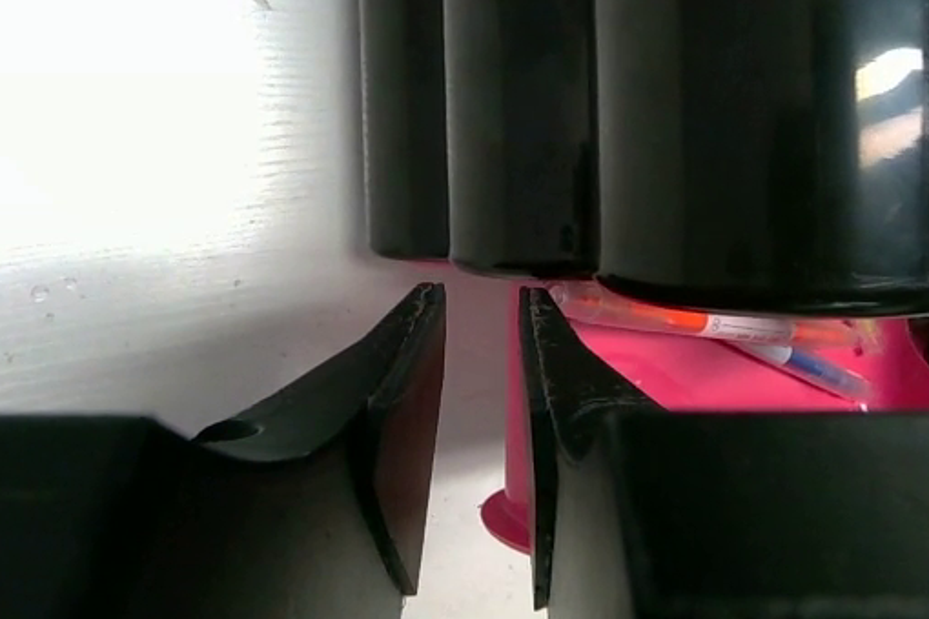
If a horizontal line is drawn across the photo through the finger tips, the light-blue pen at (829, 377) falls below it.
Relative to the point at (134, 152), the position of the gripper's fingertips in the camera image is lower.
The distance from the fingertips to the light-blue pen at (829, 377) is 15.3 centimeters.
